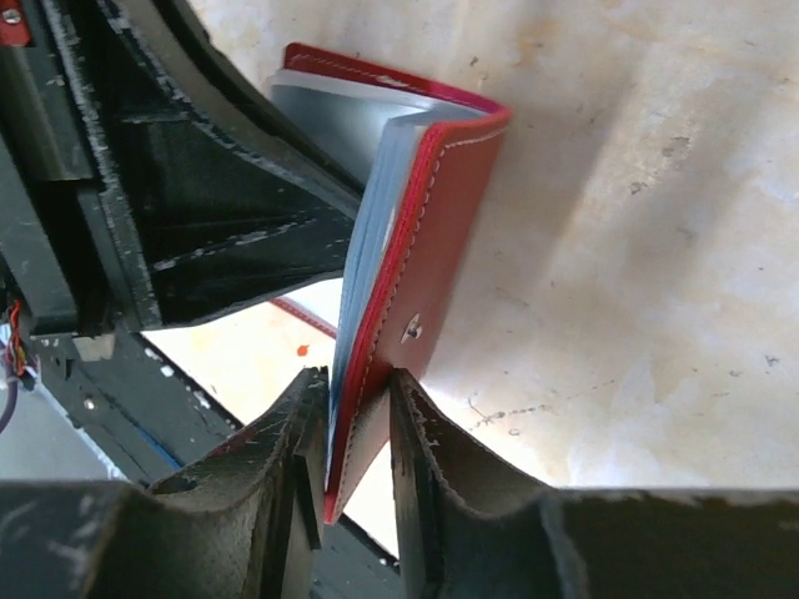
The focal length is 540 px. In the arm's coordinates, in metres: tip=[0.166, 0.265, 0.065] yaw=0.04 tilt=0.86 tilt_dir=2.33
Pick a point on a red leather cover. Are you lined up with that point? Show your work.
Red leather cover: at (453, 162)
Where the gripper would land if it went straight down: (444, 333)
Gap right in the image ≈ 0.024 m
Gap up in the image ≈ 0.058 m
Image right, in the arm's axes = (cos(yaw), sin(yaw)) = (cos(0.04), sin(0.04)) = (0.999, 0.040)
Image up, in the arm's axes = (-sin(yaw), cos(yaw)) = (-0.040, 0.999)
Move = gap right × image right + gap up × image up = 0.024 × (0.999, 0.040) + 0.058 × (-0.040, 0.999) = (0.022, 0.059) m
Goal = tip + move = (0.166, 0.265) + (0.022, 0.059) = (0.188, 0.324) m
Distance to move = √(0.022² + 0.059²) = 0.063 m
Lined up (within 0.02 m)? 0.063 ≥ 0.02, so no
